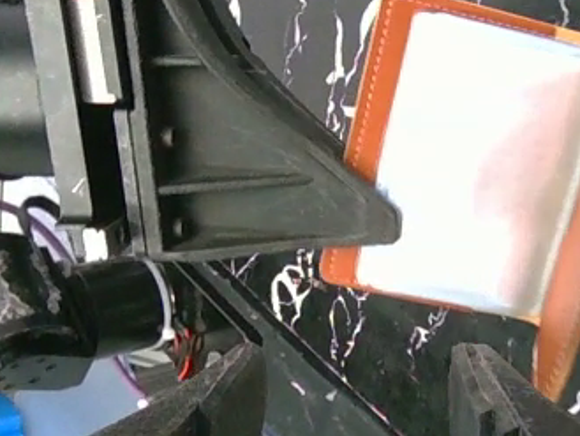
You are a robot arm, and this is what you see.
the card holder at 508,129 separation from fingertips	0.106 meters.
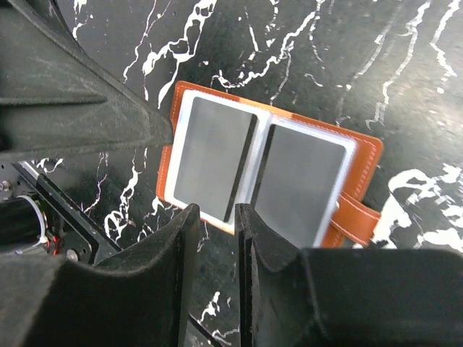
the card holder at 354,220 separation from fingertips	0.082 meters.
